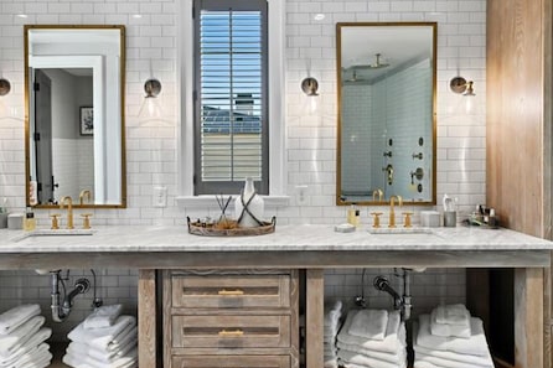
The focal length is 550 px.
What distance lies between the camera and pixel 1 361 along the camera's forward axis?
3006 millimetres

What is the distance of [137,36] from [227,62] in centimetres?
63

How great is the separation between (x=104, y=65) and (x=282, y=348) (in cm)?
212

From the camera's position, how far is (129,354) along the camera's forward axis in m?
3.22

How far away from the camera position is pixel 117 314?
11.0 ft

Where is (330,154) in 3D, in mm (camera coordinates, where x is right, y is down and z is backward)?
(359, -201, -3729)

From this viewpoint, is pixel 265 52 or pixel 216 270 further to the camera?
pixel 265 52

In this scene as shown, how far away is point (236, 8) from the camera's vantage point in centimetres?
371

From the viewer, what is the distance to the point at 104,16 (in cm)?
357

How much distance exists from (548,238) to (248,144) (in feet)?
6.13

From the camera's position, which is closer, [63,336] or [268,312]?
[268,312]

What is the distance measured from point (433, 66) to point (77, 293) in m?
2.79

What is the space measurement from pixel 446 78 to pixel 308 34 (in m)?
0.98

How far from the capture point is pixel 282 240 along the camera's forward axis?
3.06 m

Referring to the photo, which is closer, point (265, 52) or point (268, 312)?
point (268, 312)

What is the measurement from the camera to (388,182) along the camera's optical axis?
3766mm

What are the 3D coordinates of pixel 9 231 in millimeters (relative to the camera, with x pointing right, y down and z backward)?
(-1693, 300, -3400)

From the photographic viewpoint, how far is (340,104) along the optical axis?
3.69 m

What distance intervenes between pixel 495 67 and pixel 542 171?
86cm

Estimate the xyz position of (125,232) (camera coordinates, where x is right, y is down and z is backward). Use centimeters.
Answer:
(-95, 30, -342)

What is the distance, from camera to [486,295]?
375 centimetres
